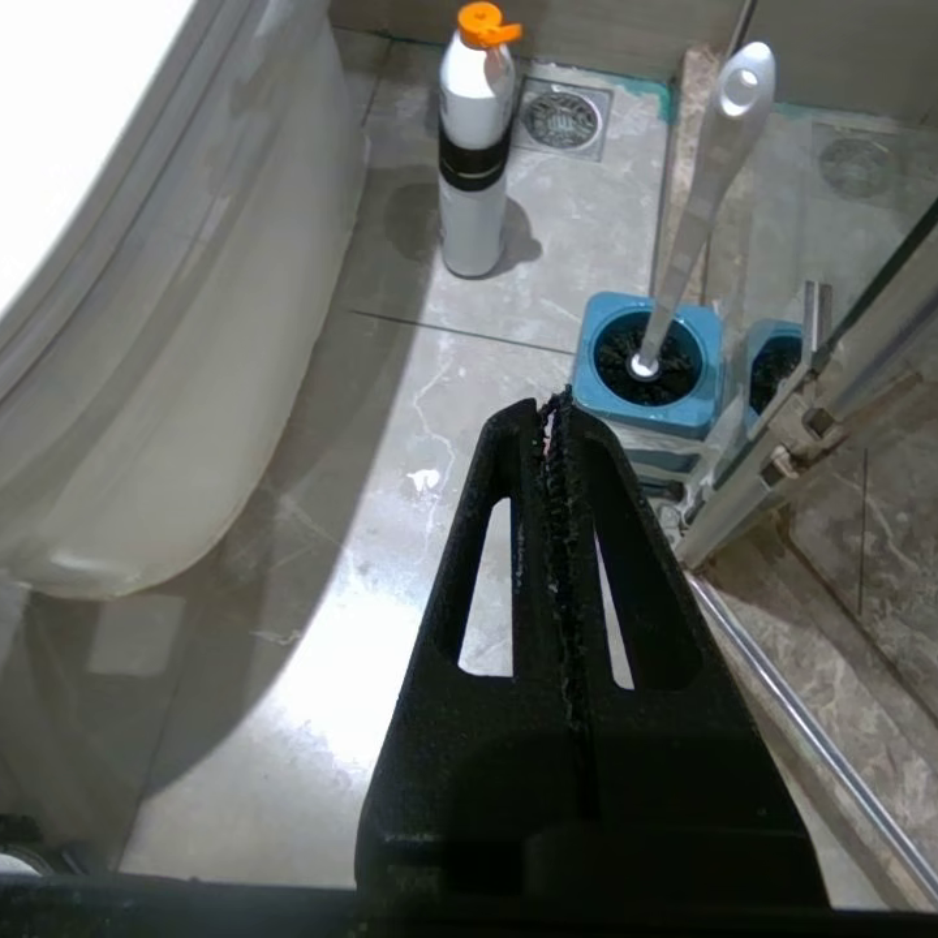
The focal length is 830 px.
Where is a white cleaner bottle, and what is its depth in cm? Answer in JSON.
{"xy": [477, 67], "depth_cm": 59.8}
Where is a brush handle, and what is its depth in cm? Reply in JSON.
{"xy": [744, 93], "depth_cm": 35.5}
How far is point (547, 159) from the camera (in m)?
0.870
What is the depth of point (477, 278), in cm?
81.8
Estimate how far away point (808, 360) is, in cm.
41.7
